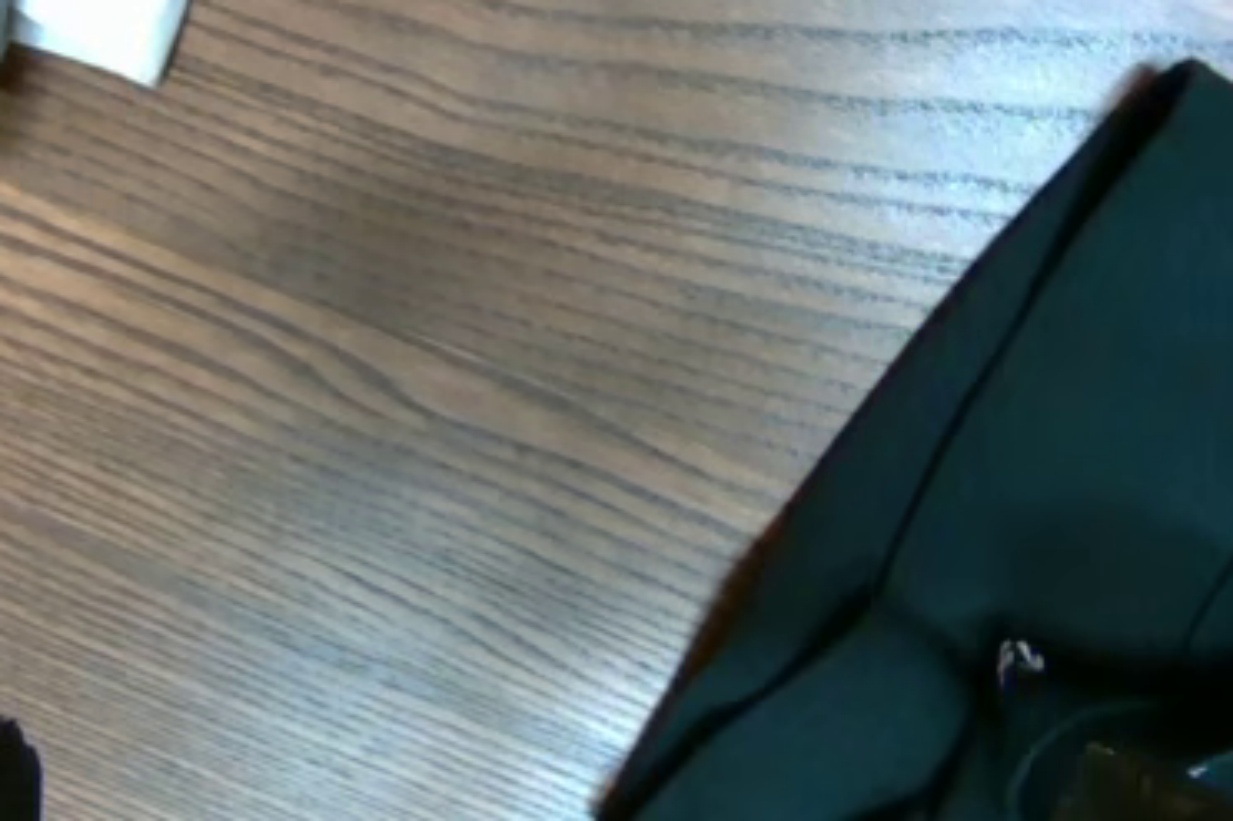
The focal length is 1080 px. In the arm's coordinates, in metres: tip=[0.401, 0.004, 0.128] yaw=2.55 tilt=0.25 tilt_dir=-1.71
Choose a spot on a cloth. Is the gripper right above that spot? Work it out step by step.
Cloth: pixel (1211, 463)
Where the gripper would land: (626, 416)
Error right in the picture ~ 0.113 m
Error up in the picture ~ -0.003 m
Picture right, in the arm's axes = (cos(yaw), sin(yaw)) = (cos(2.55), sin(2.55)) = (-0.830, 0.558)
Picture up, in the arm's axes = (-sin(yaw), cos(yaw)) = (-0.558, -0.830)
Move = error right * picture right + error up * picture up = 0.113 * (-0.830, 0.558) + (-0.003) * (-0.558, -0.830) = (-0.092, 0.066) m
Target = tip + move = (0.401, 0.004) + (-0.092, 0.066) = (0.309, 0.070) m
Distance to move = sqrt((-0.092)**2 + 0.066**2) = 0.113 m
Lined up (within 0.02 m)? 0.113 >= 0.02, so no
